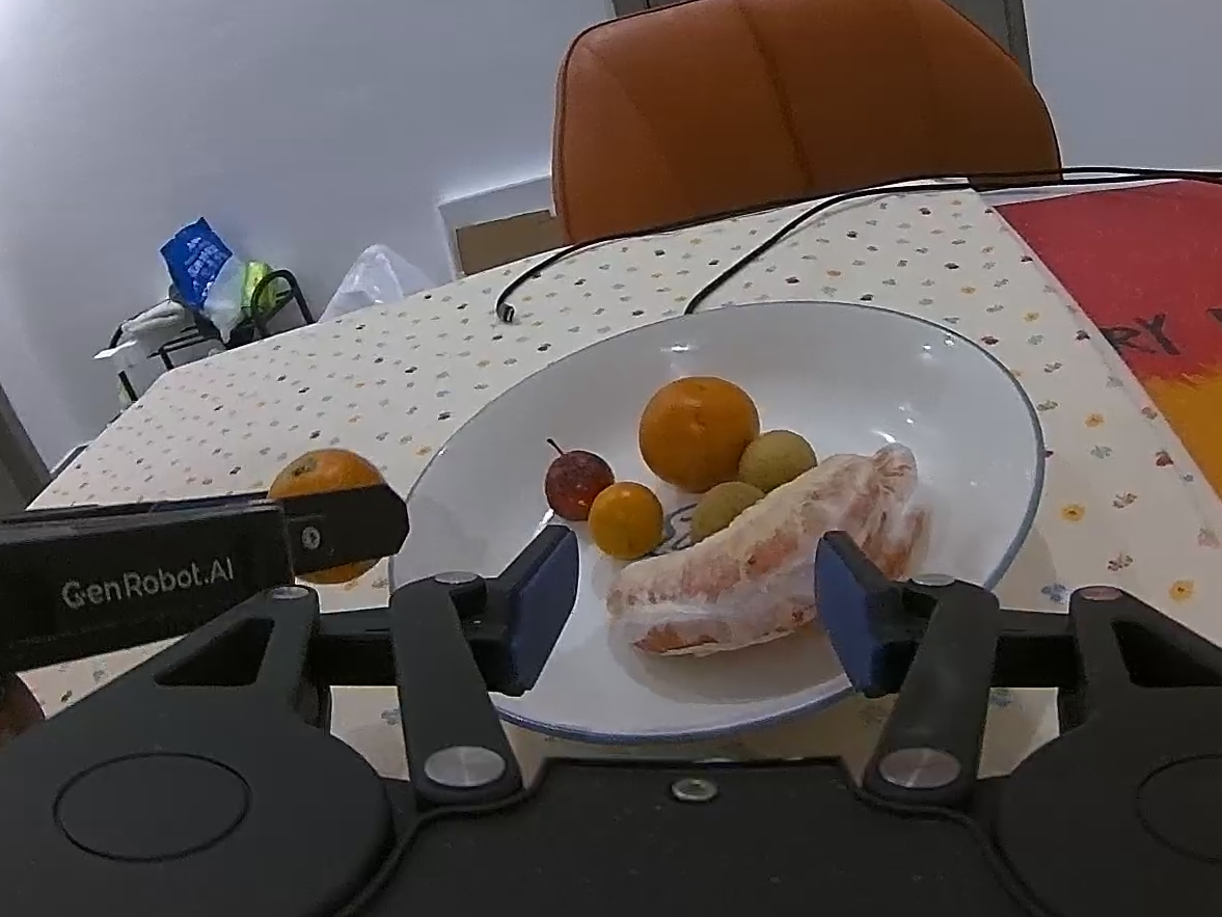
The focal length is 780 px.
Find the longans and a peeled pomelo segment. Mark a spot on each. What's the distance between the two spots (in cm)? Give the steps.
Longans: pixel (777, 458), depth ≈ 25.1 cm
Peeled pomelo segment: pixel (777, 557), depth ≈ 19.3 cm
Gap across the image ≈ 1.9 cm
Depth gap = 25.1 - 19.3 = 5.8 cm
Straight-line distance = sqrt(gap across the image^2 + depth gap^2) = sqrt(1.9^2 + 5.8^2) = 6.1 cm
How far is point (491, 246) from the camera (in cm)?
175.8
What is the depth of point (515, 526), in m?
0.271
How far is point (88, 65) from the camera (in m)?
1.568
